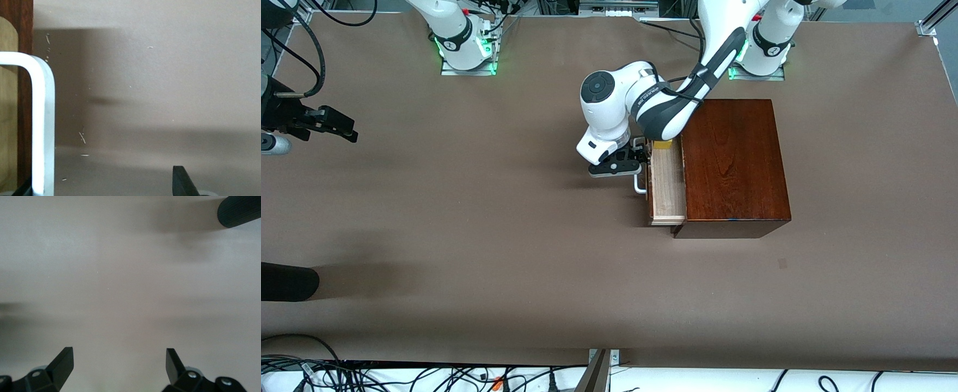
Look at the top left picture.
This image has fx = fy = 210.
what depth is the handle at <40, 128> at Roughly 10.9cm from the viewpoint.
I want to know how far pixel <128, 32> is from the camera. Close to 26.2cm.
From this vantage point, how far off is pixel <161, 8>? It's roughly 25.4cm from the lens.
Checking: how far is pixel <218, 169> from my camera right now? Roughly 26.1cm.
